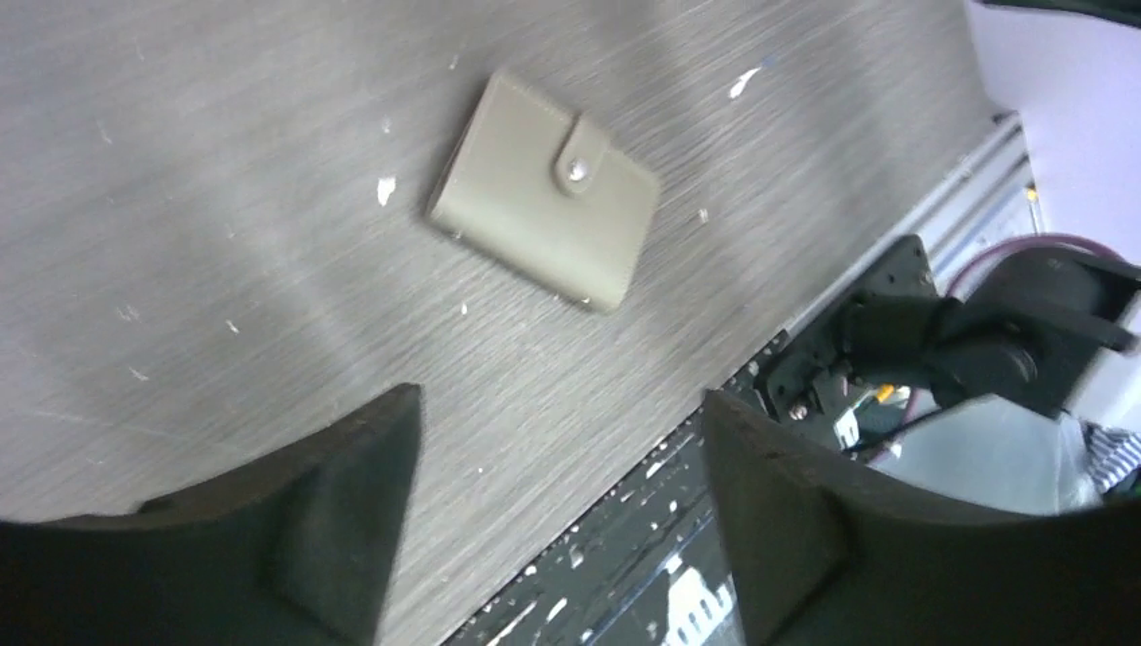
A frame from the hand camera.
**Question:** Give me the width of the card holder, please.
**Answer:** 4.1 inches.

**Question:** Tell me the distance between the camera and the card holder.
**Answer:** 10.8 inches.

